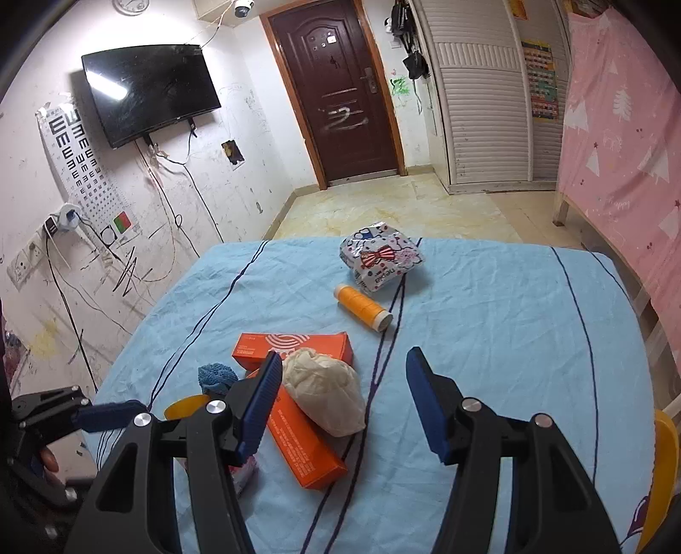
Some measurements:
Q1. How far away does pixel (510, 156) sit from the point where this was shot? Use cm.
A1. 154.9 cm.

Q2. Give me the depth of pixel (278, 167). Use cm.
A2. 228.9 cm.

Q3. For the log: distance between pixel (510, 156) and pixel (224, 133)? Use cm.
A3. 215.7 cm.

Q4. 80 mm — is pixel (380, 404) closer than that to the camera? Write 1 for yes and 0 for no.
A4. 0

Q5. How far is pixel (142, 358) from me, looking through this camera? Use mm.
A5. 245 mm.

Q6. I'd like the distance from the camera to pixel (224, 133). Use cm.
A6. 144.7 cm.

